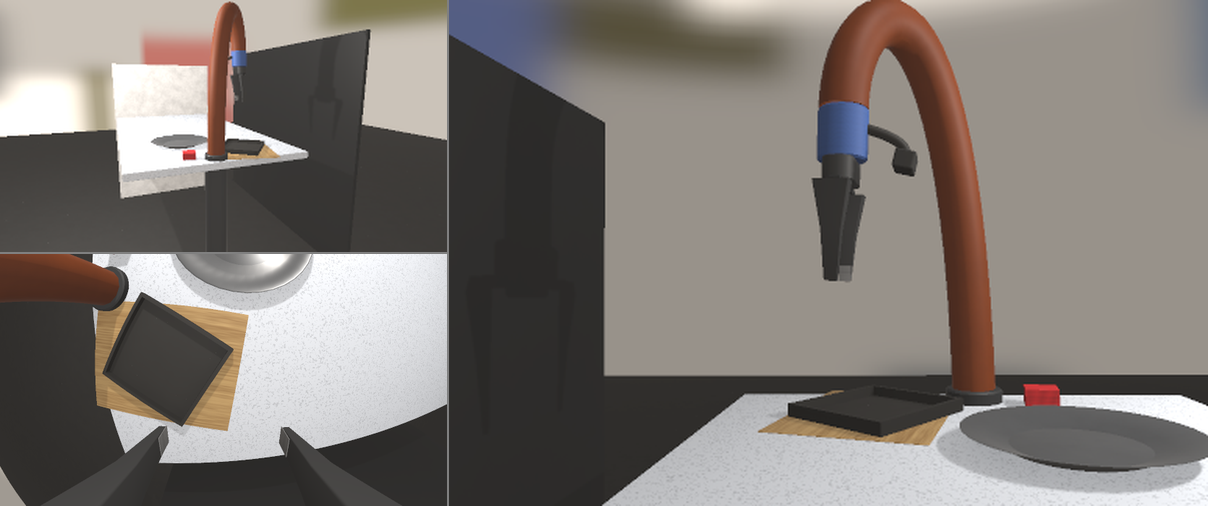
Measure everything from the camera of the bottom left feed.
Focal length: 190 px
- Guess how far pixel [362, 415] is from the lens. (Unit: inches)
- 14.8 inches.
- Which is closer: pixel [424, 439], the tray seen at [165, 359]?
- The tray seen at [165, 359].
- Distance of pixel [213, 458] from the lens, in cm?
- 39.9 centimeters.
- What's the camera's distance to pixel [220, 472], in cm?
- 71.9 centimeters.
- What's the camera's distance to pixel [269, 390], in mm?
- 357 millimeters.
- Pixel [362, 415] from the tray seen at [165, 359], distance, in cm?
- 46.8 centimeters.
